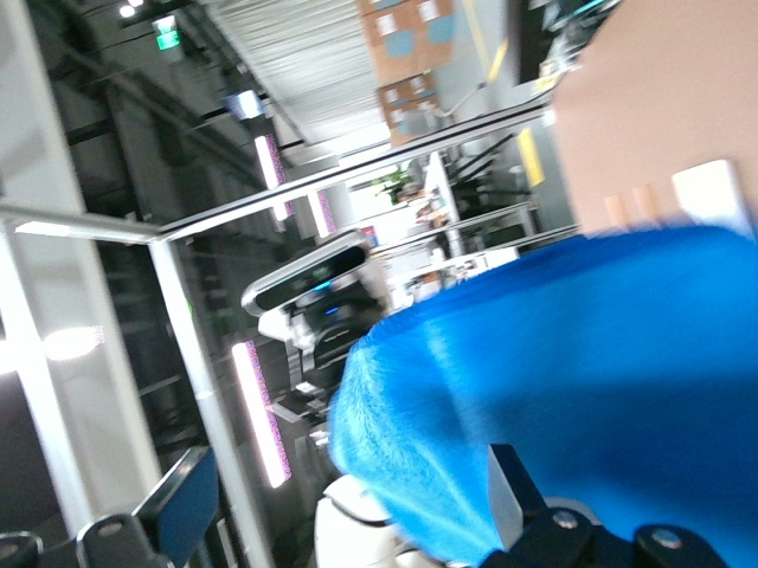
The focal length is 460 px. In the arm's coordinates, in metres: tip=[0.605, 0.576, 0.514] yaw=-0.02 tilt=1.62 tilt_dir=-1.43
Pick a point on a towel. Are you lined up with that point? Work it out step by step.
Towel: pixel (615, 356)
Where the gripper would land if lowered straight down: (480, 419)
Offset right in the image: about -0.012 m (measured in the arm's xy plane; from this camera angle, the point appears right of the landing spot)
Offset up in the image: about 0.002 m
Image right, in the arm's axes = (cos(yaw), sin(yaw)) = (cos(-0.02), sin(-0.02)) = (1.000, -0.020)
Image up, in the arm's axes = (-sin(yaw), cos(yaw)) = (0.020, 1.000)
Move = offset right * image right + offset up * image up = -0.012 * (1.000, -0.020) + 0.002 * (0.020, 1.000) = (-0.012, 0.002) m
Target = tip + move = (0.605, 0.576) + (-0.012, 0.002) = (0.593, 0.578) m
Distance to move = sqrt((-0.012)^2 + 0.002^2) = 0.012 m
Lined up (within 0.02 m)? 0.012 < 0.02, so yes
